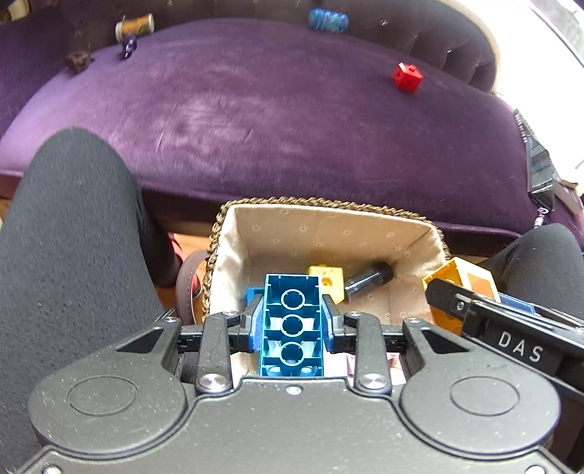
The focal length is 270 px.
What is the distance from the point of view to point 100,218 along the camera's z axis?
12.5 cm

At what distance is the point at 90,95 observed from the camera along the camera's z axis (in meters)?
0.271

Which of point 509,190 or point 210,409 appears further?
point 509,190

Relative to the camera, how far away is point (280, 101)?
1.022 ft

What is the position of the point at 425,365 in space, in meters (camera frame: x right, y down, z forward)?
(0.036, 0.035, 0.063)

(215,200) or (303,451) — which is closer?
(303,451)

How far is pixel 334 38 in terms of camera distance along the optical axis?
450 mm

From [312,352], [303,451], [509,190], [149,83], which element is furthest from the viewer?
[509,190]

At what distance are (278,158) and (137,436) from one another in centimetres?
26.7

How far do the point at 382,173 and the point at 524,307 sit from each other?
0.207 m

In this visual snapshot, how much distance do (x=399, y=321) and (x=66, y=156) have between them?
34.9 centimetres

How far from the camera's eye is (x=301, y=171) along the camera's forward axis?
27.3cm

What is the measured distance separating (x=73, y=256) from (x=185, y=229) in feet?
0.638

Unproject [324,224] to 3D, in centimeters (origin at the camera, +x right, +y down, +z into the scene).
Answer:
(2.8, -1.4, 26.6)

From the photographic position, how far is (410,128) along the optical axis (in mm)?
341

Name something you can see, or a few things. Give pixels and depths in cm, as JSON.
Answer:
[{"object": "dark cylinder", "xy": [368, 279], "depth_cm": 30.2}, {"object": "yellow brick", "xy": [330, 279], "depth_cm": 28.2}, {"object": "blue hollow brick", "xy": [292, 302], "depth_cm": 14.2}, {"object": "red brick", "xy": [407, 76], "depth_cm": 36.8}, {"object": "lined wicker basket", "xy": [329, 222], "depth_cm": 26.5}]

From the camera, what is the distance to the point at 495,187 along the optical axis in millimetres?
334

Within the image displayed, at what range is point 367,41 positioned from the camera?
48.8cm
